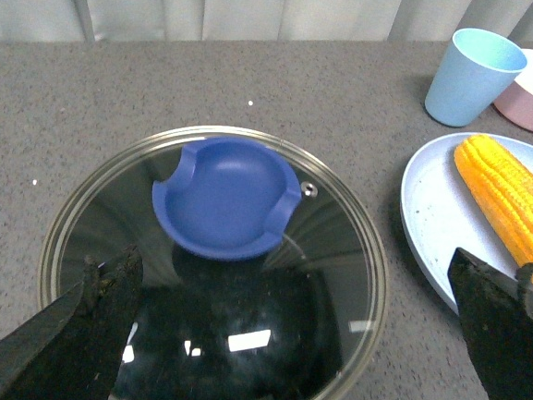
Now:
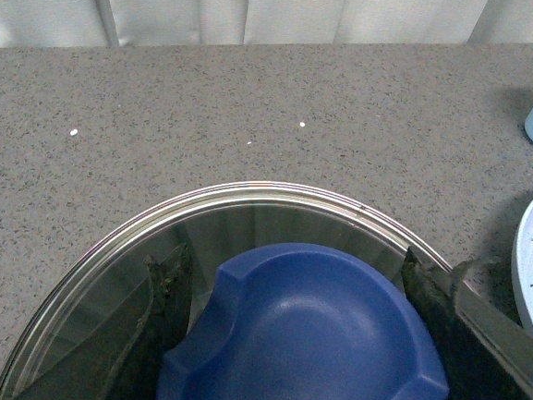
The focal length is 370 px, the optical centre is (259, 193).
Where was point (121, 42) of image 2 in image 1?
[97, 37]
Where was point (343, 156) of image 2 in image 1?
[282, 126]
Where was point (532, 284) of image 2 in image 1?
[417, 211]
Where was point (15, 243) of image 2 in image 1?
[21, 192]
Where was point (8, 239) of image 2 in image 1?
[16, 189]
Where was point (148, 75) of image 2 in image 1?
[121, 65]
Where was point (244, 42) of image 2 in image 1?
[202, 39]
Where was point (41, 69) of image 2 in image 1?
[28, 60]
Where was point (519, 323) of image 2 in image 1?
[407, 237]
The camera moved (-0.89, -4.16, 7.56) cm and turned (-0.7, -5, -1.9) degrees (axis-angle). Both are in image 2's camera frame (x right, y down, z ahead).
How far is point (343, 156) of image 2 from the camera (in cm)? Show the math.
Same point in image 1: (282, 126)
Lens distortion: small
With the camera's turn undone = (282, 126) rotated by (0.7, 5, 1.9) degrees = (317, 122)
Disparity in y = 122 - 156 = -34 px
Pixels from centre = 122 - 193 = -71 px
Depth = (focal length × move down - pixels from centre × move ahead) / disparity = (370 × (-4.16) - (-71) × 7.56) / (-34) = (-1539.2 - (-536.76)) / (-34) = -1002.44 / (-34) = 29.5 cm
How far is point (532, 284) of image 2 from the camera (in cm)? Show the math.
Same point in image 1: (417, 211)
Lens distortion: small
With the camera's turn undone = (417, 211) rotated by (0.7, 5, 1.9) degrees = (456, 213)
Disparity in x = 456 - 532 = -76 px
Pixels from centre = 456 - 259 = 197 px
Depth = (focal length × move right - pixels from centre × move ahead) / disparity = (370 × (-0.89) - 197 × 7.56) / (-76) = (-329.3 - 1489.32) / (-76) = -1818.62 / (-76) = 23.9 cm
